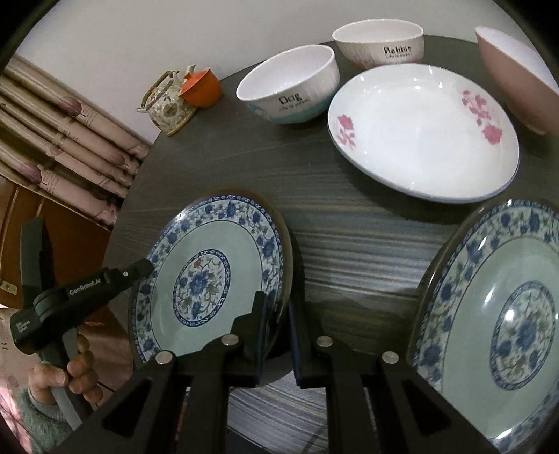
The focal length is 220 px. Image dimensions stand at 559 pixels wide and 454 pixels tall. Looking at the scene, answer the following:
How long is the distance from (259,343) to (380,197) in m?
0.128

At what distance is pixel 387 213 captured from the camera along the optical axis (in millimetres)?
138

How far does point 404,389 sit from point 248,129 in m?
0.299

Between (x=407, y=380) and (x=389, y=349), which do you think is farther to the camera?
(x=389, y=349)

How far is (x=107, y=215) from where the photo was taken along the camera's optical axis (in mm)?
694

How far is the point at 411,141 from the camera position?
0.453 ft

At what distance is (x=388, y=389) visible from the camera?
5.0 centimetres

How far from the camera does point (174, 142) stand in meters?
0.392

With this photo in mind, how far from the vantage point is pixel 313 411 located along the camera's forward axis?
113 mm

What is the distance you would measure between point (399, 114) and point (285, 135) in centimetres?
12.2

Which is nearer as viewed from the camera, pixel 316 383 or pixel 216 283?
pixel 316 383

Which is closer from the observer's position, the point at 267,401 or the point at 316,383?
the point at 316,383

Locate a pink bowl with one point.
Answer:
[516, 73]

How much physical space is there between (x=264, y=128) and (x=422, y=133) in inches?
7.13

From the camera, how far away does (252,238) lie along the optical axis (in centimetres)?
17.2

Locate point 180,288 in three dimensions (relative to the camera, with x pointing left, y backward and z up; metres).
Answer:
(0.096, -0.197, -0.048)

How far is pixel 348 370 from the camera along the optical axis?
6.0 cm

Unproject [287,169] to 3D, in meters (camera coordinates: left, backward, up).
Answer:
(-0.011, -0.198, 0.068)
